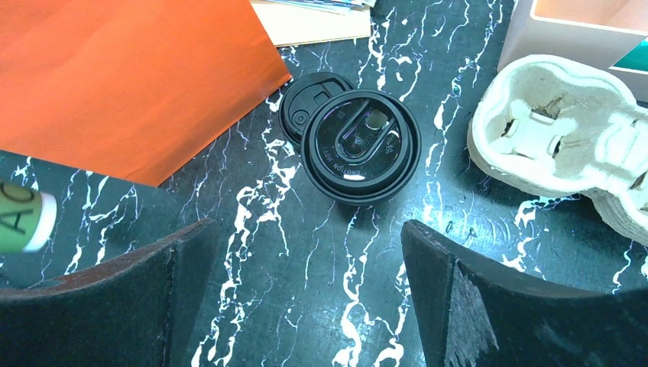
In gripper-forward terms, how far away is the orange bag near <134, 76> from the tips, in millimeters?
Something like 146 mm.

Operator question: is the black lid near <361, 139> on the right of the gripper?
Yes.

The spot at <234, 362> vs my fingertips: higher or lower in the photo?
The spot at <234, 362> is lower in the photo.

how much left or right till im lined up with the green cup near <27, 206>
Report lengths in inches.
It comes to 11 in left.

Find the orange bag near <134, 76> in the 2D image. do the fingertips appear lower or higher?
In the 2D image, the fingertips appear lower than the orange bag near <134, 76>.

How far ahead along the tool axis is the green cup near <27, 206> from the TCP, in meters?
0.12 m in the pointing direction.

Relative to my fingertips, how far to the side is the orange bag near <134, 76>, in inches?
5 in left to line up with the orange bag near <134, 76>.

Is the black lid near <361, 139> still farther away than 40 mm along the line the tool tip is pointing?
Yes.

